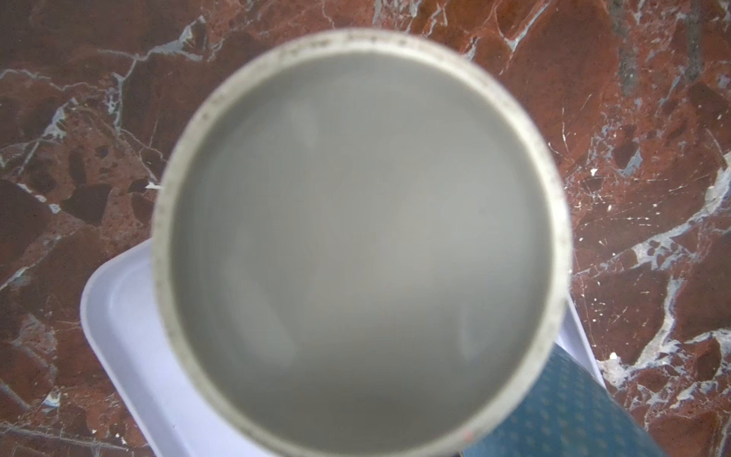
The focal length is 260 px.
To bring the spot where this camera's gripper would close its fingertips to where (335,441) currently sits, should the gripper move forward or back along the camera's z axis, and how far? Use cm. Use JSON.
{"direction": "back", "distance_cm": 4.4}

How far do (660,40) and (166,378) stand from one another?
36.9cm

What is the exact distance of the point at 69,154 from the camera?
0.156 m

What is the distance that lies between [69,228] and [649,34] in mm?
375

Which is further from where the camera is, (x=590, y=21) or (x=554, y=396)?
(x=590, y=21)

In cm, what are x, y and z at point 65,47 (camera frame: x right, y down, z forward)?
(-17.5, -9.9, 15.0)

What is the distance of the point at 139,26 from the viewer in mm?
150

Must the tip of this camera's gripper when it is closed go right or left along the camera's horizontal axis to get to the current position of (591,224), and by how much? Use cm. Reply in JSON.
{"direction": "right", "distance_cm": 14.9}

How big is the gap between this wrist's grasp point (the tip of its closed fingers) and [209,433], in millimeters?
151

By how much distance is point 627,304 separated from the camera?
6.79 inches

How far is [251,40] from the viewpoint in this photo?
15.2cm

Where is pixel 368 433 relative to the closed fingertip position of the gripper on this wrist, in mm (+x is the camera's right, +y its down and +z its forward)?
(2, -12, -43)

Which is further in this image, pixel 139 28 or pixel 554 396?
pixel 139 28

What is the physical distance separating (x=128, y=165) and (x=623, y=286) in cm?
32.7

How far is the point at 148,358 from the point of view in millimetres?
166

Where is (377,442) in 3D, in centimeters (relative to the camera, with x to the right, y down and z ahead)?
(0.3, 3.9, 5.0)

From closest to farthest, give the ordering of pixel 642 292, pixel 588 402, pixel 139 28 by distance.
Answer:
pixel 588 402
pixel 139 28
pixel 642 292

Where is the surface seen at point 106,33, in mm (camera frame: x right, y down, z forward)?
(-151, -106, 150)

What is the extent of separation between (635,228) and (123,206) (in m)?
0.328

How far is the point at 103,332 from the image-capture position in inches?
6.20

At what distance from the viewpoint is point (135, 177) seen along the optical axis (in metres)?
0.158

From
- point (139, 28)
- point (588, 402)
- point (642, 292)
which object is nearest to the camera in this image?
point (588, 402)

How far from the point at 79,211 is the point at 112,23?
0.107m

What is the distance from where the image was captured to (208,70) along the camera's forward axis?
0.153 metres

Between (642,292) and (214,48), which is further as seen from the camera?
(642,292)

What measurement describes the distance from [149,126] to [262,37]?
0.085 metres

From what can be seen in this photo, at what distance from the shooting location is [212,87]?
0.154 meters
